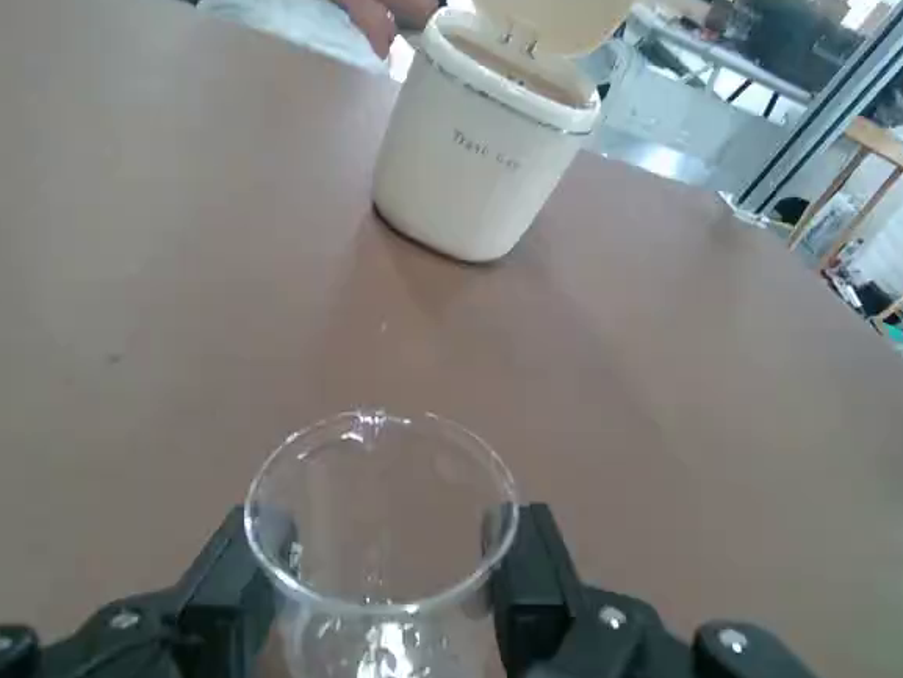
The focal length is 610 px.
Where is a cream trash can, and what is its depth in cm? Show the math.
Pixel: (493, 116)
Opposite edges: (416, 54), (595, 123)
Span in pixels = √((595 - 416)² + (123 - 54)²) = 192 px
Actual span ≈ 12.1 cm
Depth = focal length · actual span / span in pixels = 610 · 12.1 / 192 = 38.4 cm
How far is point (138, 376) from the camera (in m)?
0.28
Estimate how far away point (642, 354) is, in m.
0.47
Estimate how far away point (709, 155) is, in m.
2.58
